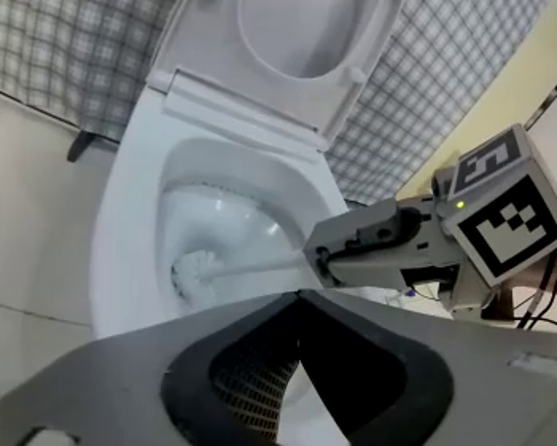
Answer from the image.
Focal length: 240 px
I need to know which of the surface at <78, 77> and the surface at <355, 241> is farther from the camera.
Answer: The surface at <78, 77>.
What's the depth to the surface at <206, 174>? Report lengths in cm.
Answer: 41 cm.
What's the z-distance of the surface at <72, 107> from the camera? Report lengths in cm.
Answer: 56 cm.
For this image, is the camera closer to the surface at <148, 50> or not, when compared with the surface at <171, 239>? Reply YES or NO.
Answer: NO.
If you measured straight from the surface at <148, 50> to the surface at <78, 77> with a ruler, what would you get? Report lengths in cm.
Answer: 24 cm.
For the log: distance between the surface at <171, 239> and the surface at <355, 241>? Report lengths in cm.
Answer: 31 cm.
How far into the scene is the surface at <260, 171>, counting from the camera? Report lengths in cm.
Answer: 43 cm.
